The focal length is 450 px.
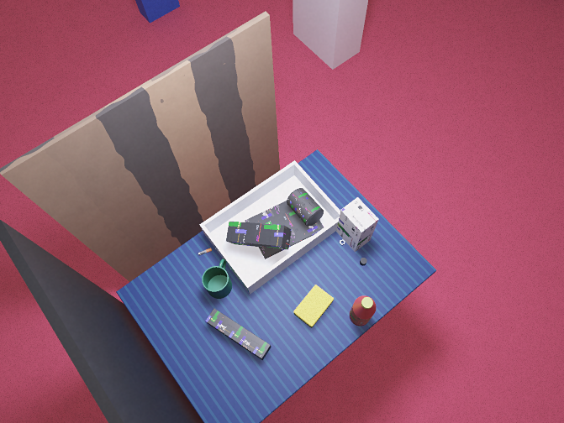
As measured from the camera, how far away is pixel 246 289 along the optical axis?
141.6 cm

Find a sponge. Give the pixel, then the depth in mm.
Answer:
(313,305), 1361 mm

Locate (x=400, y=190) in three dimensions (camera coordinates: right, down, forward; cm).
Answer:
(59.0, -10.2, 225.8)

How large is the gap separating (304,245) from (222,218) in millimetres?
289

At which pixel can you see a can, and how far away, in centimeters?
[304,206], 143.6 centimeters

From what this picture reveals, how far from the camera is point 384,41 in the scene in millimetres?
2677

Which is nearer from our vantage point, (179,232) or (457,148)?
(179,232)

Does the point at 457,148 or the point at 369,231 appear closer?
the point at 369,231

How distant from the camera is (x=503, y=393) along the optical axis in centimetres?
184.5

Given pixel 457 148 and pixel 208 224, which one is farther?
pixel 457 148

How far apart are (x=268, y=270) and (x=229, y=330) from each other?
209mm

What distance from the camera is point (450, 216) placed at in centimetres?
219.0

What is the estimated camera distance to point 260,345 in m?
1.306

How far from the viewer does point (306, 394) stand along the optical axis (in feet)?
6.125

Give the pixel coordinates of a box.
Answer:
(356, 224)

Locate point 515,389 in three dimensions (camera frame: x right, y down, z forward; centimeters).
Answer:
(97.1, 74.2, 184.9)

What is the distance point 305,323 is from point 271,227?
31.0 cm

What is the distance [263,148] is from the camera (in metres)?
1.918

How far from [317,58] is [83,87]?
1.329 metres

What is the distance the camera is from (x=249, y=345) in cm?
130.7
